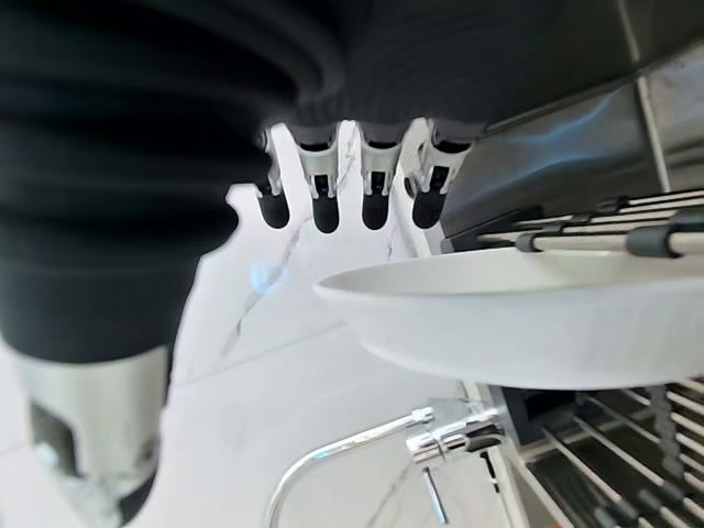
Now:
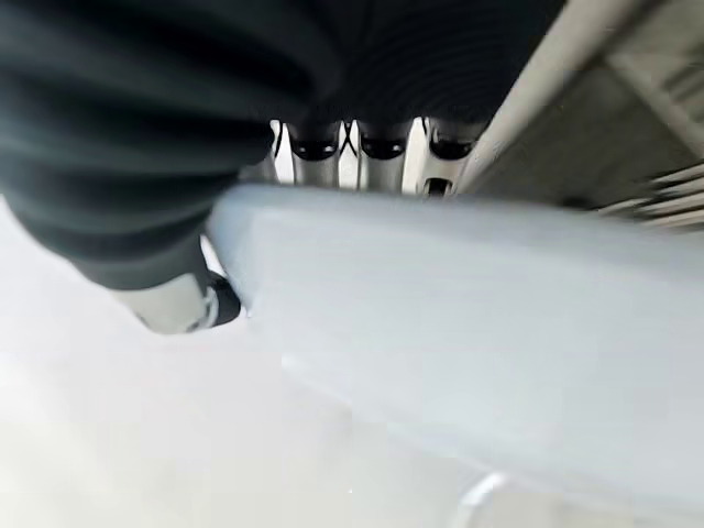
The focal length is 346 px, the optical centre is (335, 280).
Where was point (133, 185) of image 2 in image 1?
on the gripper
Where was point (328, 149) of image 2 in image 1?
on the gripper
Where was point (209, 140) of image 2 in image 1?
on the gripper
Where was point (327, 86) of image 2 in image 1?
on the gripper
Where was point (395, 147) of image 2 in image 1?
on the gripper
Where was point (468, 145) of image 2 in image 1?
on the gripper
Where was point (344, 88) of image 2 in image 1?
on the gripper
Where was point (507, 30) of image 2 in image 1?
on the gripper
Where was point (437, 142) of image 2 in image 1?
on the gripper
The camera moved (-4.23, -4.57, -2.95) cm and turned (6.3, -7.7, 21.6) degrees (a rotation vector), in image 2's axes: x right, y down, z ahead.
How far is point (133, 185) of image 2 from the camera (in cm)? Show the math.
Same point in image 1: it moves with the camera, so can't triangulate
Depth by eye ~ 6.4 cm
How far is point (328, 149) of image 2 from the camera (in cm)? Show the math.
Same point in image 1: it moves with the camera, so can't triangulate
Depth by eye ~ 11.8 cm
